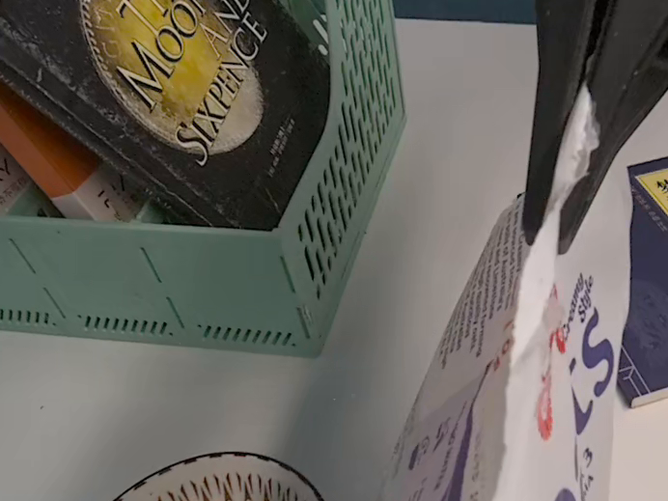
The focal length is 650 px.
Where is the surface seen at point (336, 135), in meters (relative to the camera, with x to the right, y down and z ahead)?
(0.005, -0.061, 0.396)

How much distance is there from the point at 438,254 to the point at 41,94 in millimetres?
227

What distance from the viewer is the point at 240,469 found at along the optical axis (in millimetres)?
283

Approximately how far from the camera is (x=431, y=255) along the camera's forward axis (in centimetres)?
42.7

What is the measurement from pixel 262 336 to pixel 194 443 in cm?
6.5

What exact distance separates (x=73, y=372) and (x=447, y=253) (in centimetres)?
23.4

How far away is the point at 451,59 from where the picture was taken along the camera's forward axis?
0.60m

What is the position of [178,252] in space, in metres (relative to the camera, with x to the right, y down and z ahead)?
(-0.075, 0.003, 0.361)

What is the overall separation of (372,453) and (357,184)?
6.50 inches

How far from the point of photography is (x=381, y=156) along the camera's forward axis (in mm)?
469

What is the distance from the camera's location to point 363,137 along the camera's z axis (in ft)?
1.43

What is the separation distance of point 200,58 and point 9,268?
15.9 centimetres

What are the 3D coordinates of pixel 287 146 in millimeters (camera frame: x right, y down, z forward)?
(-23, -56, 405)

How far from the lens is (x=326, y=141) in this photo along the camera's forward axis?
0.38 m

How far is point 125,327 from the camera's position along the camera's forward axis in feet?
1.39

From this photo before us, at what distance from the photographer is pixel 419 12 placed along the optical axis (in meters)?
0.75

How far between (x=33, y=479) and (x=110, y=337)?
89 mm

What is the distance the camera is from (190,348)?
16.40 inches
